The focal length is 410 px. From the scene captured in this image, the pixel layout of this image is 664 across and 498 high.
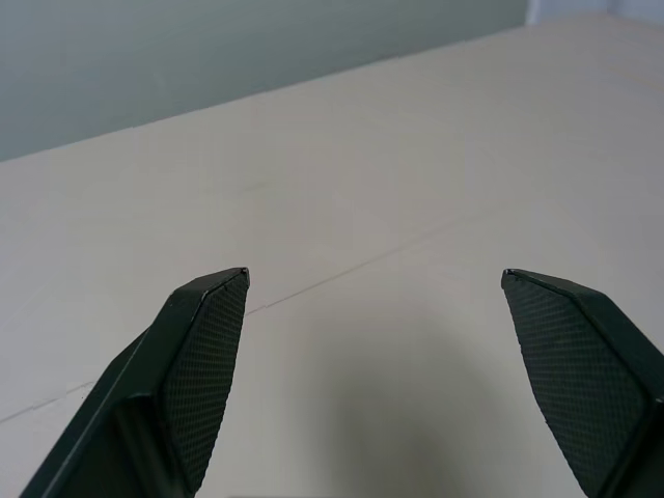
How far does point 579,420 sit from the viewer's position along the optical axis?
72 millimetres

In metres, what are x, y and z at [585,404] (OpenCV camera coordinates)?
(0.044, 0.026, 0.070)

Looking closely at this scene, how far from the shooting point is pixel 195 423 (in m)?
0.068

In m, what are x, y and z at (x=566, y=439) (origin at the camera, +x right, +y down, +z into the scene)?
(0.044, 0.036, 0.076)

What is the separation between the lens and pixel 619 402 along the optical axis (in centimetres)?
6.2

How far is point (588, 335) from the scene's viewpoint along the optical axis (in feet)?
0.226

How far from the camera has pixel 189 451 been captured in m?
0.066

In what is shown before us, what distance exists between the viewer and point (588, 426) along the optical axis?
0.069 metres

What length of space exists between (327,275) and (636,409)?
10.89 inches

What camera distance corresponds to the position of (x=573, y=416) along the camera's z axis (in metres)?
0.074

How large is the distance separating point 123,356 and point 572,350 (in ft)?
0.252

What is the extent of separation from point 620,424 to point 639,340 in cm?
1.3

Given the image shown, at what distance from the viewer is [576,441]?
73 millimetres

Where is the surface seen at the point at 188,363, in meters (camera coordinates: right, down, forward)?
(-0.023, 0.018, 0.065)

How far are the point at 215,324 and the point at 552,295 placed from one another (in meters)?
0.066

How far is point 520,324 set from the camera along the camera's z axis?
3.76 inches

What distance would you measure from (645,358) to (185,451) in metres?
0.073
